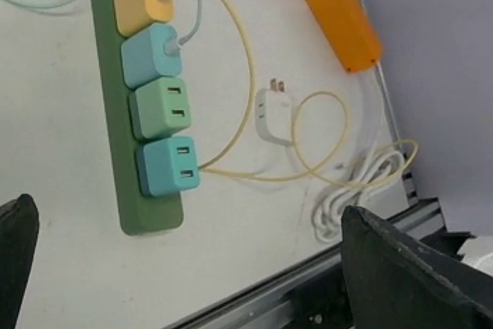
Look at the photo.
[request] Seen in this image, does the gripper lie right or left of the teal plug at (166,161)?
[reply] right
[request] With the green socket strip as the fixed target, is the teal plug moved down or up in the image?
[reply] down
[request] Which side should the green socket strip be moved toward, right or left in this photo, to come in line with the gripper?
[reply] right
